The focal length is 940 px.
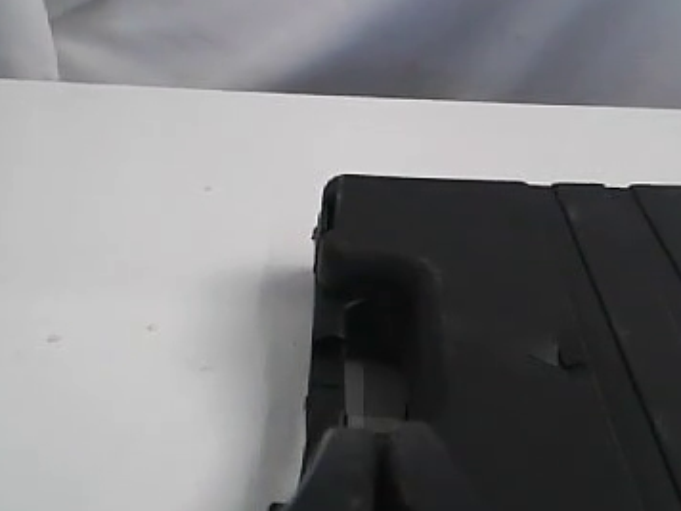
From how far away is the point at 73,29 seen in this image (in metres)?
0.897

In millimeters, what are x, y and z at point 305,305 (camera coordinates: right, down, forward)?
(-17, 24, 455)

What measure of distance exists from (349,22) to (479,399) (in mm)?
606

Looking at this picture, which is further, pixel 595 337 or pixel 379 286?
pixel 379 286

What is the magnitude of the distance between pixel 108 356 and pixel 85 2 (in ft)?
1.818

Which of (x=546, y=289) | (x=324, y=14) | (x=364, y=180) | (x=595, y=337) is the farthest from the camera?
(x=324, y=14)

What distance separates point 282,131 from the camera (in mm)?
620

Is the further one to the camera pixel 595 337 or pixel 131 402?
pixel 131 402

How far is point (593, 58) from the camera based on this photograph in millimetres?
862

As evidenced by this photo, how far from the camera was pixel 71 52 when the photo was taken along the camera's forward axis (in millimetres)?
908

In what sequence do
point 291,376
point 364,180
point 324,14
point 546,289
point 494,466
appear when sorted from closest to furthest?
point 494,466, point 546,289, point 291,376, point 364,180, point 324,14

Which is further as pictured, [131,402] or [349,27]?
[349,27]

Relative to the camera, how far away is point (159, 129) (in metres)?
0.614

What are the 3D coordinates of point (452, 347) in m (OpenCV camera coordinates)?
(0.040, 0.033, 0.333)

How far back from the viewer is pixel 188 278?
18.55 inches

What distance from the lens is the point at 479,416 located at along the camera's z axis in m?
0.301

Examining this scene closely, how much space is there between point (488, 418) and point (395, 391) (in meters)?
0.091

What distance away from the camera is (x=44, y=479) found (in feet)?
1.168

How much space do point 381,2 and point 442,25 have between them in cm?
5.9

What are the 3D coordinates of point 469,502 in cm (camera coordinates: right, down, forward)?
(1.3, 2.5, 9.5)

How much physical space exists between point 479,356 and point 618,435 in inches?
2.20

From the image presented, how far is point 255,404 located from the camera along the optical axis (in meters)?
0.393

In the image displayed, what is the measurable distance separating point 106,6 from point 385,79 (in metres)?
0.265
